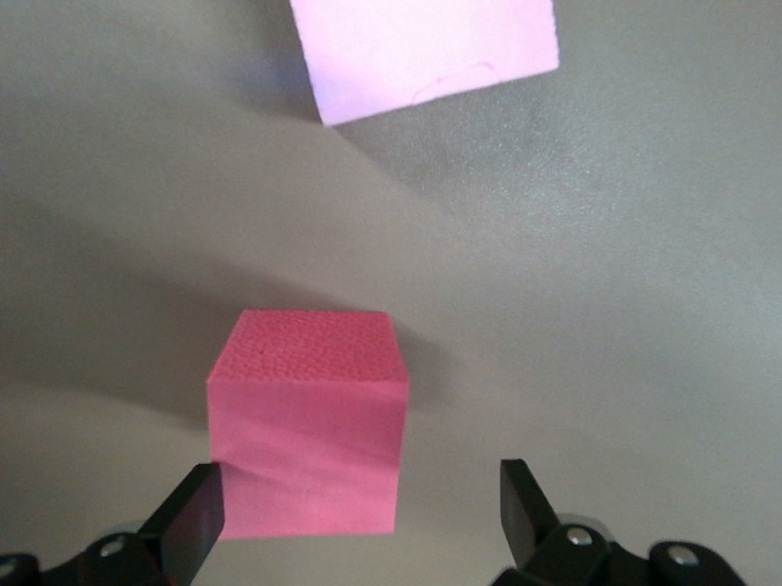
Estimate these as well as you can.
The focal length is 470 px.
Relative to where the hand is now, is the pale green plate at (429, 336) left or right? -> No pale green plate in this image
Sideways adjustment for the pink cube at (428, 50)? Round it. Say it as you would aloud. -> Right two centimetres
